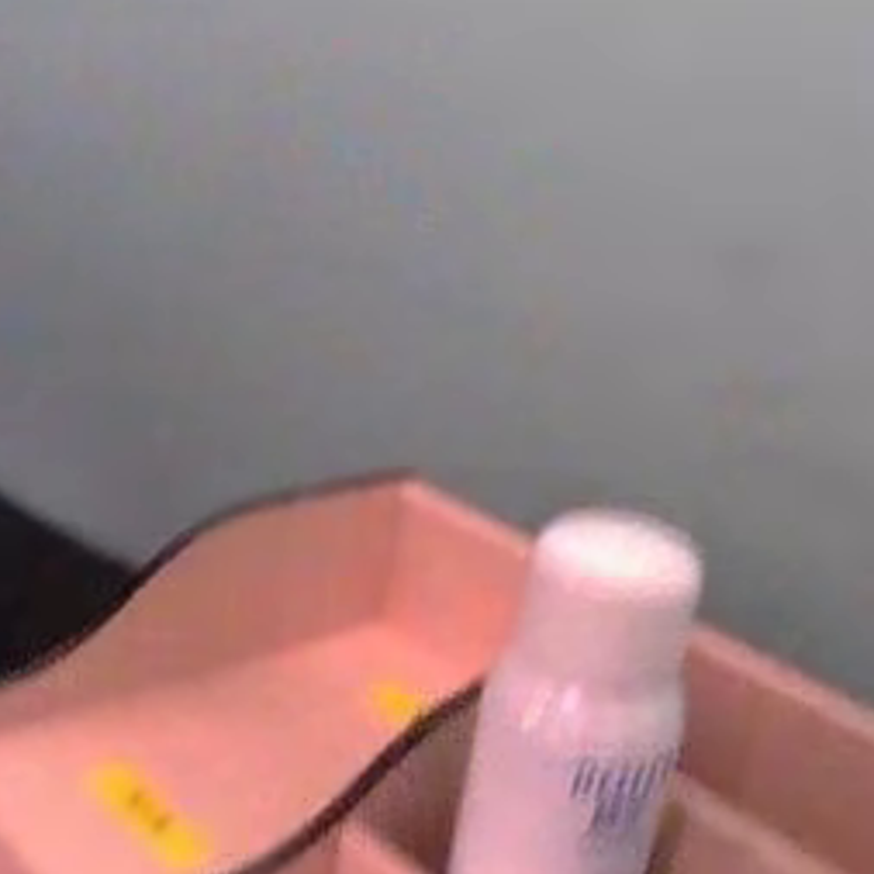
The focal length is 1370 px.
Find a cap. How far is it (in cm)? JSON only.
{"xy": [613, 589], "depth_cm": 27.1}
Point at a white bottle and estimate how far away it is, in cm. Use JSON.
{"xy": [582, 703], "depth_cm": 28.2}
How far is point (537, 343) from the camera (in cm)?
48.9
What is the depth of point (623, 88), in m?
0.437
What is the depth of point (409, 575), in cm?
46.3
